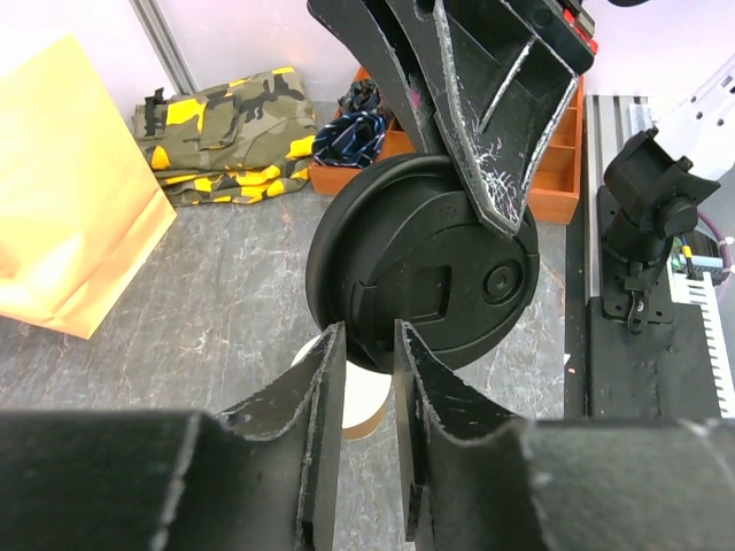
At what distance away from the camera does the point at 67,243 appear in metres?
0.492

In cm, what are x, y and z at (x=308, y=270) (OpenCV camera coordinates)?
(-2.2, -0.2, 15.0)

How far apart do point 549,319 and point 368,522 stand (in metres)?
0.281

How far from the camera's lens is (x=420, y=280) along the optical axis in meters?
0.149

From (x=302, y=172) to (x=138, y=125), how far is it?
30.6cm

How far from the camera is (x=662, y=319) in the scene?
47.2cm

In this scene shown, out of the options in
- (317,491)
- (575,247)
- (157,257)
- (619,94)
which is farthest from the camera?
(619,94)

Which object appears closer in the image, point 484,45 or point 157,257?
point 484,45

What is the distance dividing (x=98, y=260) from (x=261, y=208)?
0.216 m

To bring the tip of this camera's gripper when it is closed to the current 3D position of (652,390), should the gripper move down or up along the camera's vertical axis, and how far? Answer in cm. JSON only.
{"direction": "down", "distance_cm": 9.3}

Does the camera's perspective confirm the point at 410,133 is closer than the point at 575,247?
Yes

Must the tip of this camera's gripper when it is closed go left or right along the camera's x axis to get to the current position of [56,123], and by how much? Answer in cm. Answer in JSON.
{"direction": "left", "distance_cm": 31.4}

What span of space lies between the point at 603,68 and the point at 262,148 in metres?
0.528

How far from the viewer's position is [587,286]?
20.39 inches

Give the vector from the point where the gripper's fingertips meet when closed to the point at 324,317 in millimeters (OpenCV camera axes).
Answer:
(-15, -5, 0)

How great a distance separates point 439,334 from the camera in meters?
0.161

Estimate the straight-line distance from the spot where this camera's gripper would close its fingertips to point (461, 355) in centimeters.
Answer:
4.2

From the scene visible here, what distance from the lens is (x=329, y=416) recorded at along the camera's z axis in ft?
0.367

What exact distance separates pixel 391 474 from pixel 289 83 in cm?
62.7

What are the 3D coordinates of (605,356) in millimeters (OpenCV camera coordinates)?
(240, 82, 463)

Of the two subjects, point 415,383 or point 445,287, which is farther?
point 445,287

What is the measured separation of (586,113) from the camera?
68.7 centimetres

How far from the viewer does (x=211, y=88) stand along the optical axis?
77.5 cm

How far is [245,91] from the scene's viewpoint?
75.2cm

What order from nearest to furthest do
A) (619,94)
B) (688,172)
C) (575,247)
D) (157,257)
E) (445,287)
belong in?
(445,287), (688,172), (575,247), (157,257), (619,94)

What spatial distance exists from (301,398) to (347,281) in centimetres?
6.1

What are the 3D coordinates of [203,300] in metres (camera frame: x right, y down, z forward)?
(-0.213, 0.029, 0.562)
